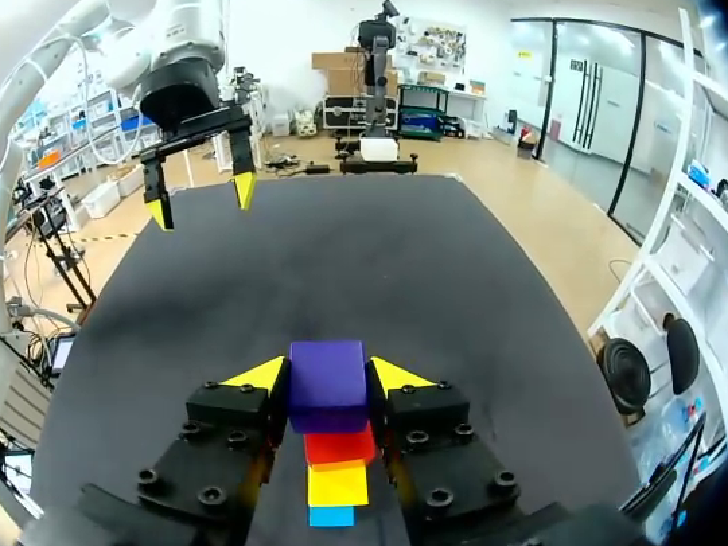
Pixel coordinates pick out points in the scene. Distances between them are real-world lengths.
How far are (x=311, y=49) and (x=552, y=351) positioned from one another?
4231mm

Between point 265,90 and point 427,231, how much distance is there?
13.181ft

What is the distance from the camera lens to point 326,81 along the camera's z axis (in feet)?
10.746

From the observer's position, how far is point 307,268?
37.1 centimetres

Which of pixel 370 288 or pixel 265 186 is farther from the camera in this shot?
pixel 265 186

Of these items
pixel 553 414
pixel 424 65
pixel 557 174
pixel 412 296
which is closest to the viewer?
pixel 553 414

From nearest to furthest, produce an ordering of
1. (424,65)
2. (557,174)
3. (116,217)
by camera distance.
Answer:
1. (116,217)
2. (557,174)
3. (424,65)

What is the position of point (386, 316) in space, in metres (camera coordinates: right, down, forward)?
(0.026, 0.049, 0.318)

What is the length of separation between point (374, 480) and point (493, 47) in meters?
5.195

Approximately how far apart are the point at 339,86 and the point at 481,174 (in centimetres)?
209.7

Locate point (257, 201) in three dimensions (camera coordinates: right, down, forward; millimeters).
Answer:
(-201, -137, 503)

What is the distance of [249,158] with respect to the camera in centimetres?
25.3

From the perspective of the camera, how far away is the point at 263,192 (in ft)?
1.734

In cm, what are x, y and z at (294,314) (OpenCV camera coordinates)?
(-7.8, 4.7, 31.2)

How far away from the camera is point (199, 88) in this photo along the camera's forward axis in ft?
0.620

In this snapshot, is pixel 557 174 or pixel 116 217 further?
pixel 557 174

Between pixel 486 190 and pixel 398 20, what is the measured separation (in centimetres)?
290.9

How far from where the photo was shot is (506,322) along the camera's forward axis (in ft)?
1.037

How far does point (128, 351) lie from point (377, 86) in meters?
2.403

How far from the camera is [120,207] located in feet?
6.489

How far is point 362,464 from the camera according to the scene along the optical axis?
0.399ft

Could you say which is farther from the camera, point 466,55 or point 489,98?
point 489,98

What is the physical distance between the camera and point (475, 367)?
0.270 m
